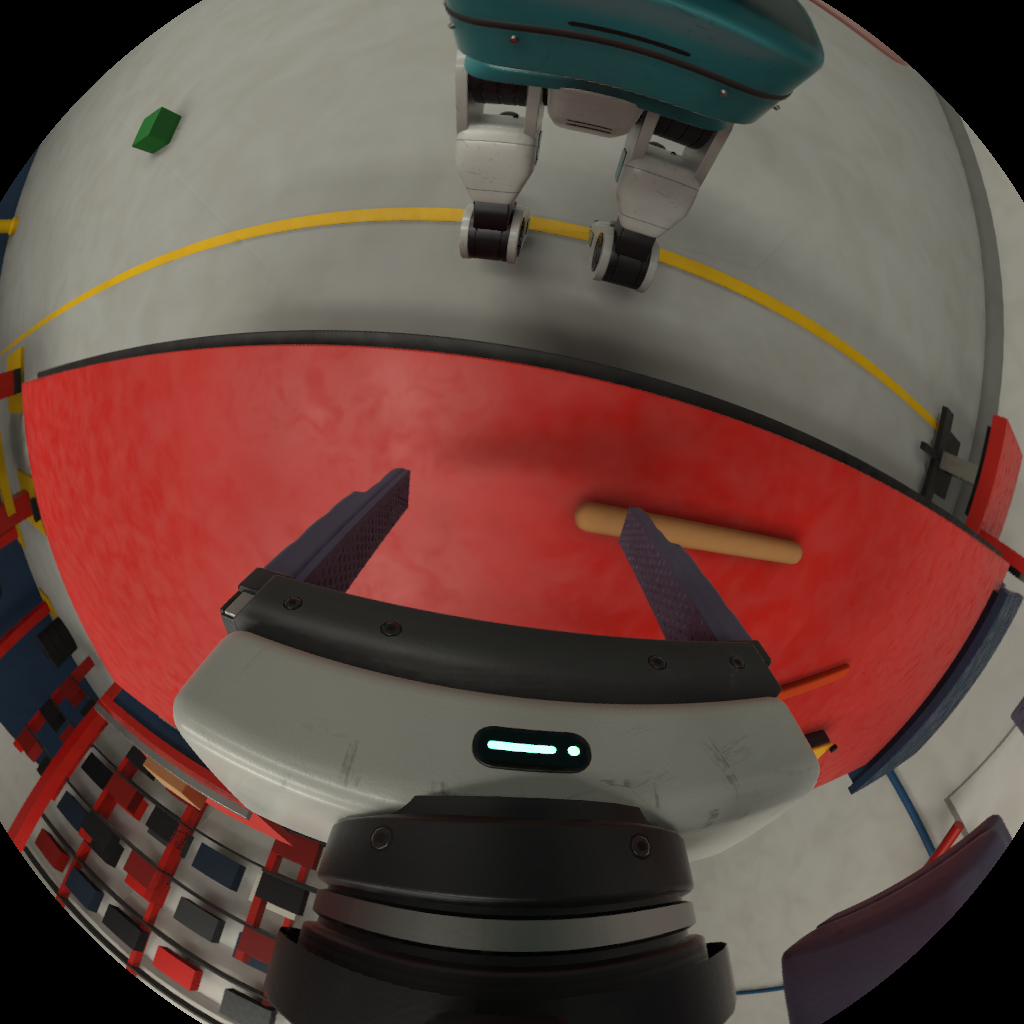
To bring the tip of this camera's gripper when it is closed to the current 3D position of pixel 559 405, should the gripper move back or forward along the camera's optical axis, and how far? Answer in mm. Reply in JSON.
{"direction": "forward", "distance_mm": 39}

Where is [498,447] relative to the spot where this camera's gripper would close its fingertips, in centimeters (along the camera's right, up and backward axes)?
(-1.3, 4.4, -5.2)

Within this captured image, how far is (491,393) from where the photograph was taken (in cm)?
24.5

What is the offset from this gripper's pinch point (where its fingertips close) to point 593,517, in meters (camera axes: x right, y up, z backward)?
(0.055, -0.007, -0.048)

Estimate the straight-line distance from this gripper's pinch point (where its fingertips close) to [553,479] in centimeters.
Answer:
6.9

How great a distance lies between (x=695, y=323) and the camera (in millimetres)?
937

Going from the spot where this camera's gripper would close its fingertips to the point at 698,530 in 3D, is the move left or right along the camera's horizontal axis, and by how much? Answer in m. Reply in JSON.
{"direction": "right", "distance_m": 0.145}

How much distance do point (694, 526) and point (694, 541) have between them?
12 mm

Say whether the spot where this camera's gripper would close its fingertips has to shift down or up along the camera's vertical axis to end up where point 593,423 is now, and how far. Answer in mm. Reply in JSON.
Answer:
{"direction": "up", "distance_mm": 61}

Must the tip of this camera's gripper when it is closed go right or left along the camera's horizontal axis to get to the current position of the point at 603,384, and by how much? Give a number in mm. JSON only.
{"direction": "right", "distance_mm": 62}

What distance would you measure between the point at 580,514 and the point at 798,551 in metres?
0.22

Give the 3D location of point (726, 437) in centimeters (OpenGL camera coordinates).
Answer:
(17.2, 6.0, -25.0)

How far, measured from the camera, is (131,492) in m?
0.28

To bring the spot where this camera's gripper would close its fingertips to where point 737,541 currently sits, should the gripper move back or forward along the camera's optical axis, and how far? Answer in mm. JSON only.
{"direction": "forward", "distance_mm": 53}

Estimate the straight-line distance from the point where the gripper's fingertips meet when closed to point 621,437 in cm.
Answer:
10.4

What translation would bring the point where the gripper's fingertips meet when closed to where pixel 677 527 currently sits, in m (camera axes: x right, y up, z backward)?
(0.125, -0.015, -0.051)

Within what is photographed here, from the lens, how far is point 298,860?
1594mm

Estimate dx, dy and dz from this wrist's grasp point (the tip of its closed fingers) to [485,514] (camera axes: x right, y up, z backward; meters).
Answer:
(-0.024, -0.005, -0.072)

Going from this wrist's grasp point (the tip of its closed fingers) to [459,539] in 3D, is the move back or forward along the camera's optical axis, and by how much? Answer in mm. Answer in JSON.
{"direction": "forward", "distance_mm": 81}
